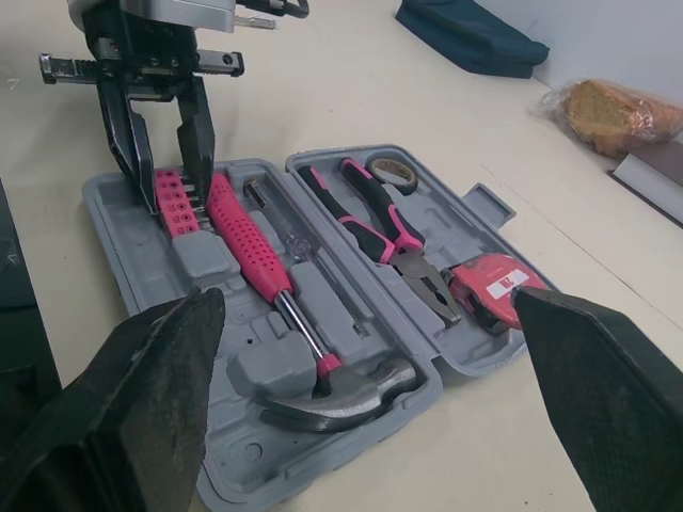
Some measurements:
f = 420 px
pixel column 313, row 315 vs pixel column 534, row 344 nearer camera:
Pixel column 534, row 344
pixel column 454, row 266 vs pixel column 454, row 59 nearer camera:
Pixel column 454, row 266
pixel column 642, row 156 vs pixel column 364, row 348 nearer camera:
Pixel column 364, row 348
